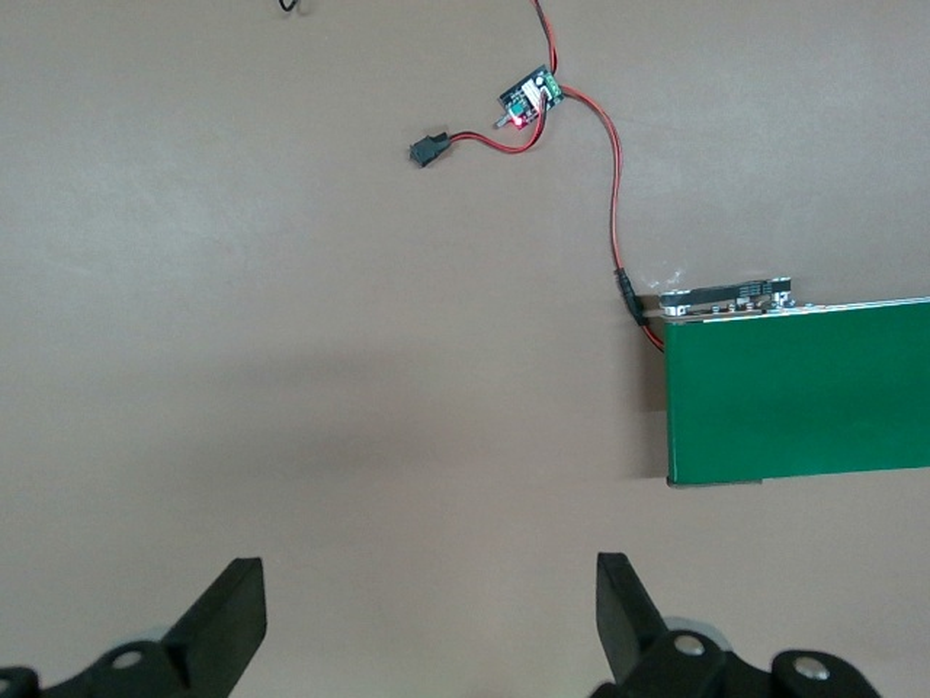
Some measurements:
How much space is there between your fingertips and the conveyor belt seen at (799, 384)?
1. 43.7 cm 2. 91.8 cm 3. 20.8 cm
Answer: 1.
